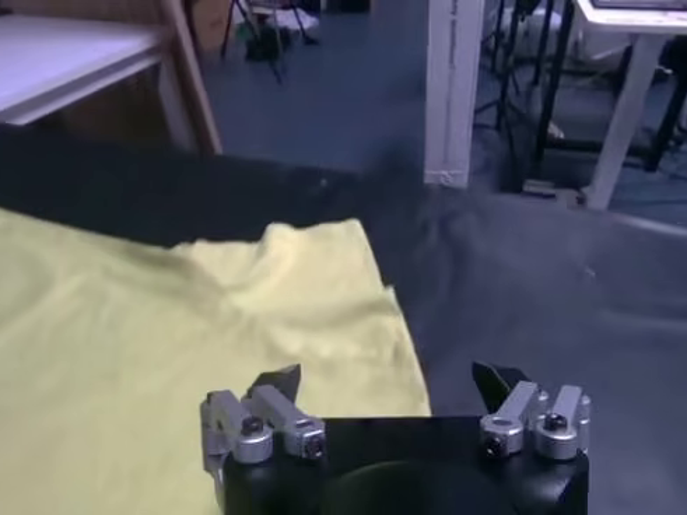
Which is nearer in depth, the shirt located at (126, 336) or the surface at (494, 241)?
The shirt located at (126, 336).
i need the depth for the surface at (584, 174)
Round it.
2.01 meters.
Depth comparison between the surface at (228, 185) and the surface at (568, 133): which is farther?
The surface at (568, 133).
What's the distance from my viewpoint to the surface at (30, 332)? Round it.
0.37 meters.
